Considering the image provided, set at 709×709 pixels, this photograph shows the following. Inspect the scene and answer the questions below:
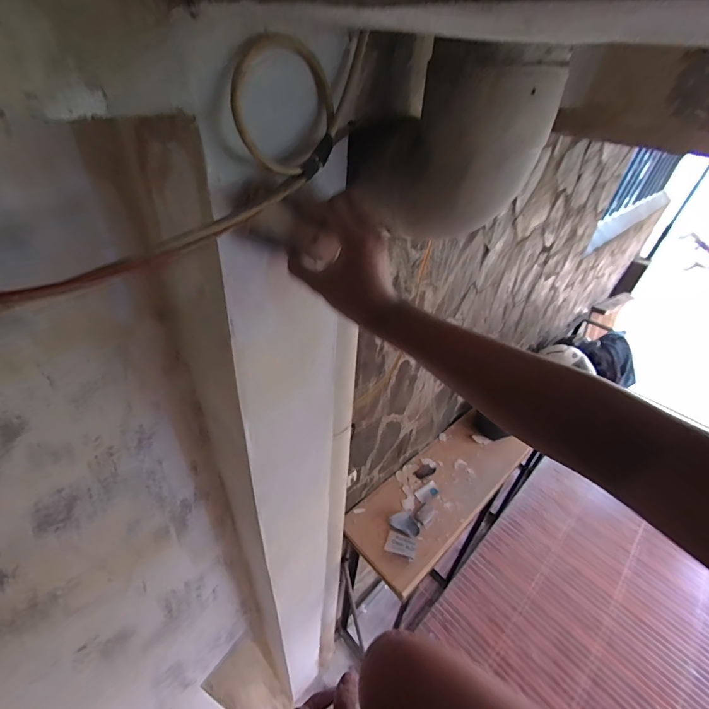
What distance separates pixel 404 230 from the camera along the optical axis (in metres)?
0.416

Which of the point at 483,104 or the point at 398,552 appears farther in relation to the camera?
the point at 398,552

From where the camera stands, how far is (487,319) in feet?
4.318

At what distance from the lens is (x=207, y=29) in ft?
0.785

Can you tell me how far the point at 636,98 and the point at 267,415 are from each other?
0.852 metres

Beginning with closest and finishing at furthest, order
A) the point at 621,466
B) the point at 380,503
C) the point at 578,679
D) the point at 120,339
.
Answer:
the point at 621,466
the point at 120,339
the point at 380,503
the point at 578,679

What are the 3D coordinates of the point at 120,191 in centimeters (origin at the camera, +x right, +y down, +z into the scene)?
(-24.2, -16.8, 37.7)

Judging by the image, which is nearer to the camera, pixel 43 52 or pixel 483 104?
pixel 43 52

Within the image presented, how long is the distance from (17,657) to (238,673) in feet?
1.791

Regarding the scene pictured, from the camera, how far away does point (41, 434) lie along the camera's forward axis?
1.469 feet

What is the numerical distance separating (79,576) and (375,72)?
829 millimetres

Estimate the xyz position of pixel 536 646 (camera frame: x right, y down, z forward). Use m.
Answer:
(1.012, 1.623, 2.033)

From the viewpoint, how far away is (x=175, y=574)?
790mm

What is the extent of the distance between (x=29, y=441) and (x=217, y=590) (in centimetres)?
72.6

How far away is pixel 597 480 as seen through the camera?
297 mm

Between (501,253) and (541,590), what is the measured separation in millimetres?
2220

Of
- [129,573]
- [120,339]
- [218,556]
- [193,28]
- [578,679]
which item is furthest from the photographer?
[578,679]

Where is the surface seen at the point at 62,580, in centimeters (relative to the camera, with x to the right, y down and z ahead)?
(-46.1, 35.7, 57.8)

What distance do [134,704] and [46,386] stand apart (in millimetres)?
1010

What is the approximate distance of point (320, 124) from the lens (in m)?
0.330

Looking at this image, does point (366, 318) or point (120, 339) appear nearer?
point (366, 318)

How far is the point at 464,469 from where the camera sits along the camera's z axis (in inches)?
58.01

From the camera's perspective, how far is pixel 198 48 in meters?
0.241
